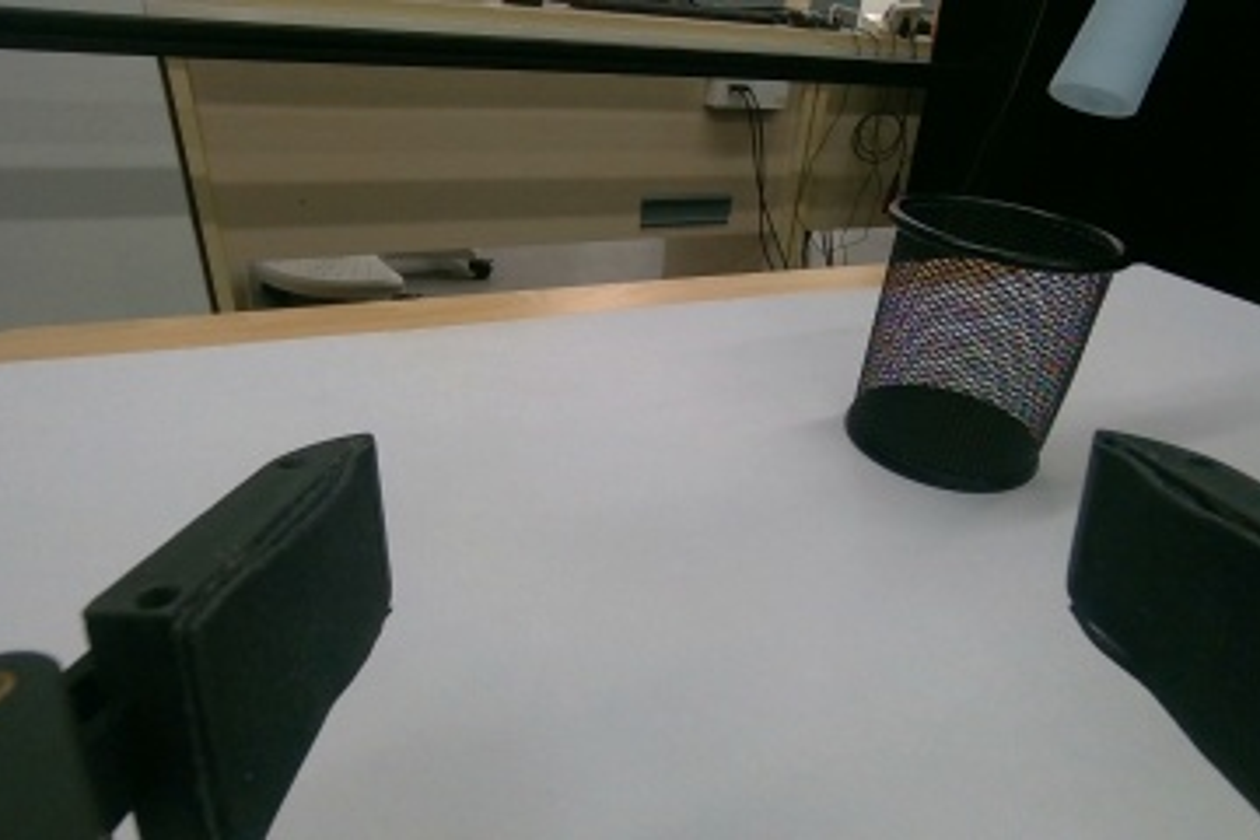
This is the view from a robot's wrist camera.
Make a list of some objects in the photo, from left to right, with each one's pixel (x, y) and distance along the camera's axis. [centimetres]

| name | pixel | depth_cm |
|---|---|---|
| white power outlet | [771, 96] | 150.2 |
| black mesh pen holder | [988, 309] | 27.0 |
| white plastic tube | [1111, 61] | 26.0 |

